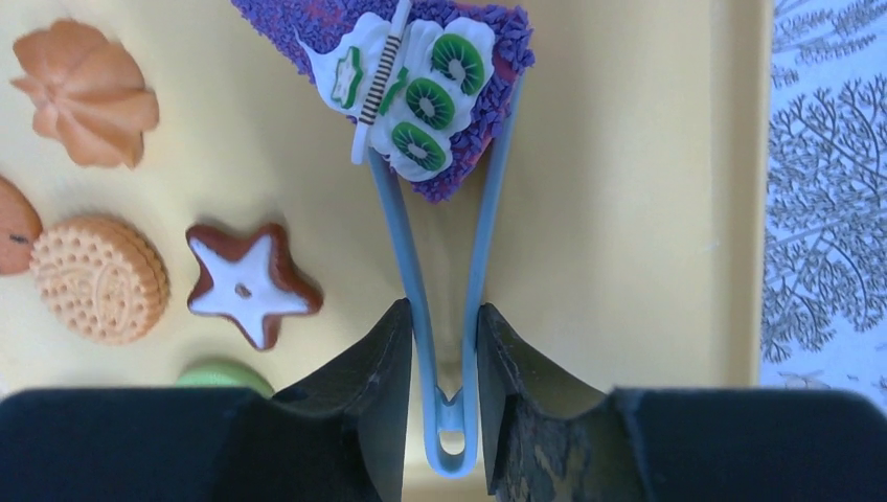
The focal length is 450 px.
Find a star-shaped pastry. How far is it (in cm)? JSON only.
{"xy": [253, 290], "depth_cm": 15.3}
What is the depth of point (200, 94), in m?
0.14
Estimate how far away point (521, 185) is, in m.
0.14
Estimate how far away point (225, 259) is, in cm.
15.0
